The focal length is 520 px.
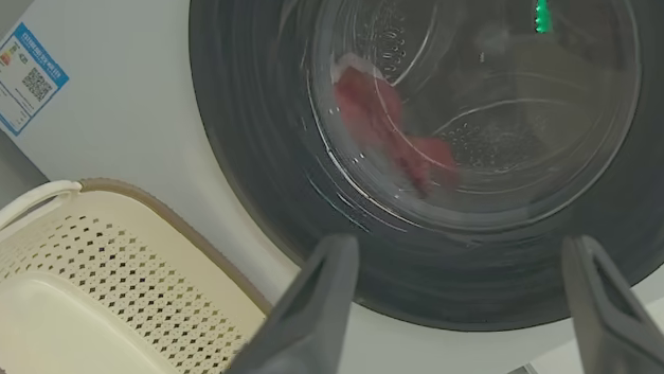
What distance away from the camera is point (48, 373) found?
0.556m

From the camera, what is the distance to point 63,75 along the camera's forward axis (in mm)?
554

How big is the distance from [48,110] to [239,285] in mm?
245

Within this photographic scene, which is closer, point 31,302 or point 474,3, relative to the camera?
point 474,3

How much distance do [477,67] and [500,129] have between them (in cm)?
6.4

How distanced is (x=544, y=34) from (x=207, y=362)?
1.571 feet

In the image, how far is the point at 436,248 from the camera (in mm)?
507

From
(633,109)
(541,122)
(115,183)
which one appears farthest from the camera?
(115,183)

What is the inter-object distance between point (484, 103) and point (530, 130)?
52mm

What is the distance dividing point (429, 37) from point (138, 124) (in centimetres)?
28.6

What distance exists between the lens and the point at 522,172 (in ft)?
1.588

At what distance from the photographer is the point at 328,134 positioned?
52.8 centimetres

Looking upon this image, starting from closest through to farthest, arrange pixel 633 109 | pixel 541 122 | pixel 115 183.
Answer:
pixel 633 109 < pixel 541 122 < pixel 115 183

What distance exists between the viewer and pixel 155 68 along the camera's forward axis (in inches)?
20.61

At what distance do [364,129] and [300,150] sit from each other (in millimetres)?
67

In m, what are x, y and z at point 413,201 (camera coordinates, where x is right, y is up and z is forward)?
(0.084, -0.016, 0.534)

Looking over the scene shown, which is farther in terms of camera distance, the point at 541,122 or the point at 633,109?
the point at 541,122

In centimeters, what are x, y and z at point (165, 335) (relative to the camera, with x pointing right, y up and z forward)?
(-16.6, -15.4, 59.0)

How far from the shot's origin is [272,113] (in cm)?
50.0

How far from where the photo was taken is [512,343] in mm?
513

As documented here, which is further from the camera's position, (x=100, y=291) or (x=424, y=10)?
(x=100, y=291)

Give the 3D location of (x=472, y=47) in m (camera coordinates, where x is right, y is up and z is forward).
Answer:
(0.130, 0.131, 0.472)

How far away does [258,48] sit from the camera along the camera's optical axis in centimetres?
47.6
